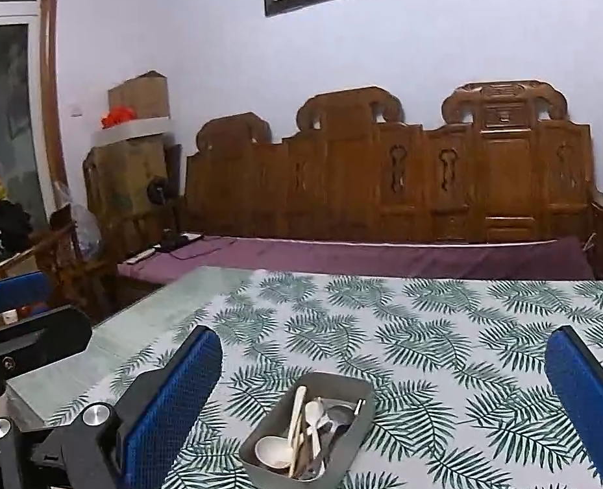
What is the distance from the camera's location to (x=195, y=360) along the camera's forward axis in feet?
0.349

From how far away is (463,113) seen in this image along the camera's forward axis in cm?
149.6

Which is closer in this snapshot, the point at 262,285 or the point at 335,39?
the point at 262,285

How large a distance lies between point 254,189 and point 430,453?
175.7 centimetres

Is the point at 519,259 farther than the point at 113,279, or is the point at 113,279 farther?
the point at 113,279

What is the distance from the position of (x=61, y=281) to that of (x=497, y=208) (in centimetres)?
173.8

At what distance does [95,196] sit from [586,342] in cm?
242.5

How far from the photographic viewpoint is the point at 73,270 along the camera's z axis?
1.441 m

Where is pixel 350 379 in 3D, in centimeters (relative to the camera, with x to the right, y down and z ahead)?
(6.9, 20.6, 58.6)

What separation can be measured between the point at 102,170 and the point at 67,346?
231.6 cm

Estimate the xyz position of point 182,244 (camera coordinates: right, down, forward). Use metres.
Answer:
(-0.645, 0.007, 2.098)

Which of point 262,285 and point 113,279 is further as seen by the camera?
point 113,279

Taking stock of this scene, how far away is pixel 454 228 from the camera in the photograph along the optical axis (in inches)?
60.69

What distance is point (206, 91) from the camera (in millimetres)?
2204

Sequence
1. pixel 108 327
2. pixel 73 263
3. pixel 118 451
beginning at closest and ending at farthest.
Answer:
pixel 118 451 < pixel 108 327 < pixel 73 263

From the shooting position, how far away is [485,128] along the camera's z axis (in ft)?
4.763

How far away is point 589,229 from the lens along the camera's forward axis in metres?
1.236

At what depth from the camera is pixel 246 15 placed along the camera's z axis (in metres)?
1.920

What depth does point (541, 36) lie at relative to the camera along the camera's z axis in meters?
1.240

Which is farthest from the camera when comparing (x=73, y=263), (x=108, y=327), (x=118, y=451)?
(x=73, y=263)

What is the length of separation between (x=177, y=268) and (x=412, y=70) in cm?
135.2

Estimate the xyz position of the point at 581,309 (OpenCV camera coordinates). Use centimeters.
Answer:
(57.9, 14.8, 68.4)

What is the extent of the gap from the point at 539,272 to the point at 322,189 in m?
1.048
